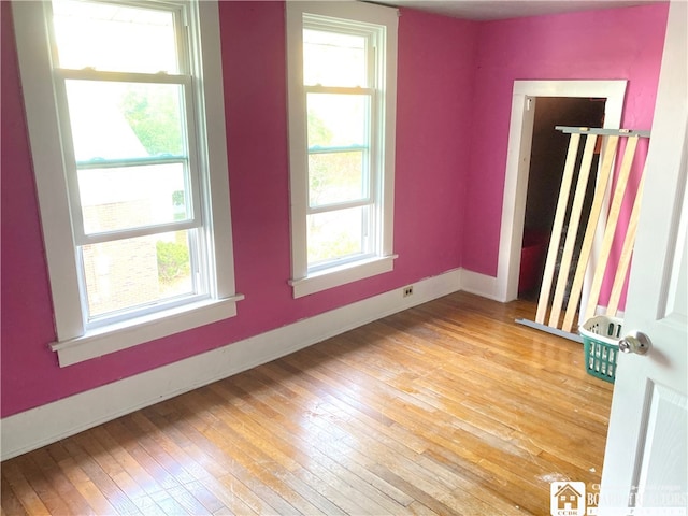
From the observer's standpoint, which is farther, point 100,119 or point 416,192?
point 416,192

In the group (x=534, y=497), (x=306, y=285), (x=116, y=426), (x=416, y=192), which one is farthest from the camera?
(x=416, y=192)

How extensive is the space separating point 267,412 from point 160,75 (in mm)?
1863

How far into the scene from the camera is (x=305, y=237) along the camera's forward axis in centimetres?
360

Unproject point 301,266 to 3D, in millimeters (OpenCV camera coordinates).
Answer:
(-283, 54, 3615)

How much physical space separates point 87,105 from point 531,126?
127 inches

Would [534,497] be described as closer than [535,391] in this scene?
Yes

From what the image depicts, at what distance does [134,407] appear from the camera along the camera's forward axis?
299cm

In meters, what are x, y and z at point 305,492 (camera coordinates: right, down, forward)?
(-0.17, 1.03, 2.37)

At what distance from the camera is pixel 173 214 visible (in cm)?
301

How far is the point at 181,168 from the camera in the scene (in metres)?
3.00

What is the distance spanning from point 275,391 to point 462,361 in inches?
49.5

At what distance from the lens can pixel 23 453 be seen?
8.59ft

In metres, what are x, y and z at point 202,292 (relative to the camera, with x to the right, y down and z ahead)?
(-0.84, 0.21, 3.23)

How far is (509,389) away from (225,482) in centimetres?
173

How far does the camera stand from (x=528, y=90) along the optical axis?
4156 millimetres

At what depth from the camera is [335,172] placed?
3.77m

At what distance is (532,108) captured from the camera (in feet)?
14.0

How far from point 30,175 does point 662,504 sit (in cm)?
274

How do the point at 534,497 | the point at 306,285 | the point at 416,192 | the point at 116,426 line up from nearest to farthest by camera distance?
the point at 534,497 < the point at 116,426 < the point at 306,285 < the point at 416,192

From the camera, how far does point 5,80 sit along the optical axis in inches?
90.1

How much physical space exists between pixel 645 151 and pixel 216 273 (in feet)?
9.39

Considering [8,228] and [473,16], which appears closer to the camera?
[8,228]
